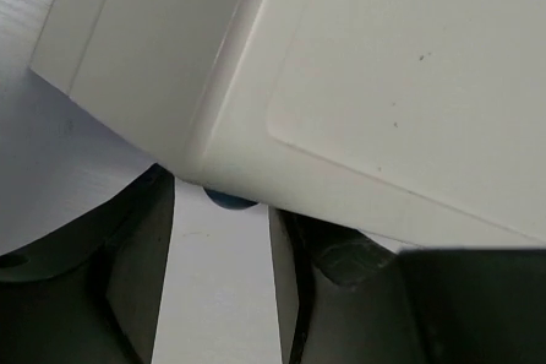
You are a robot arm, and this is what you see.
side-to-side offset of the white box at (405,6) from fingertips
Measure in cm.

Right: 3.7 cm

